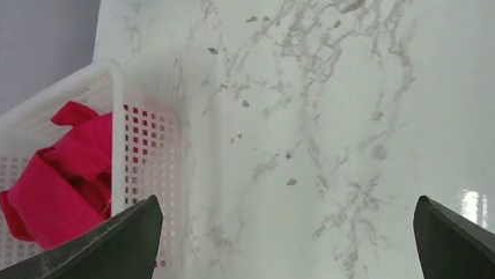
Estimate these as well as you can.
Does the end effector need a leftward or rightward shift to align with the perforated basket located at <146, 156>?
Left.

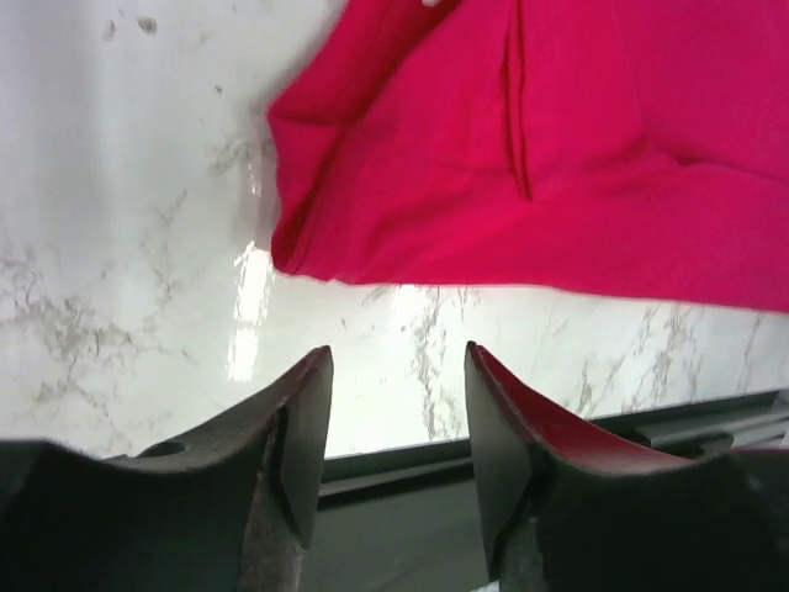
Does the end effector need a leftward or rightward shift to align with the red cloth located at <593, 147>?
Right.

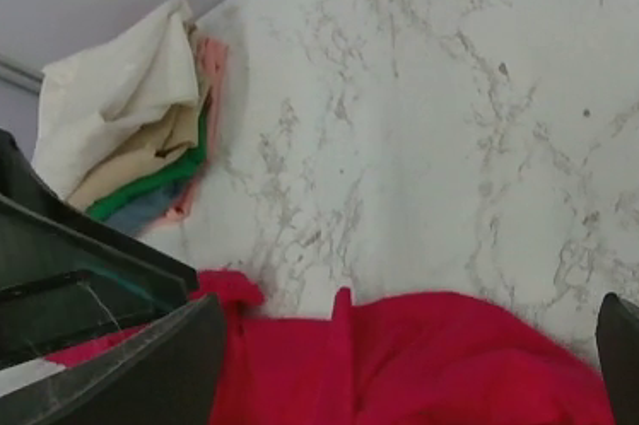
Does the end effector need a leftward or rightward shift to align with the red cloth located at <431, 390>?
Right.

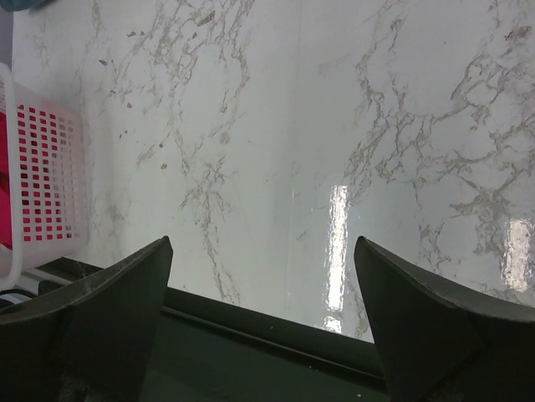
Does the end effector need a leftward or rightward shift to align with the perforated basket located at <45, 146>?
Left.

